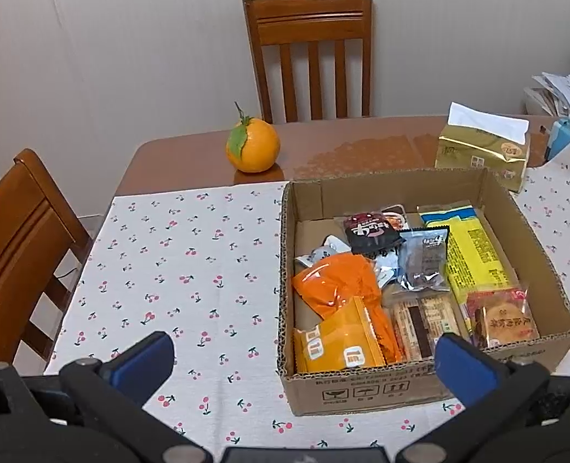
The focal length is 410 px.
Depth of the spot at pixel (559, 16) from the viewer, in centimetres? Number only.
Answer:
104.5
please estimate depth for the spot at pixel (280, 369)
Give it in centimetres. Number only.
Answer:
28.3
Could you estimate how far the spot at pixel (252, 92) is from the camera, in centimetres? Number only.
Answer:
131.5
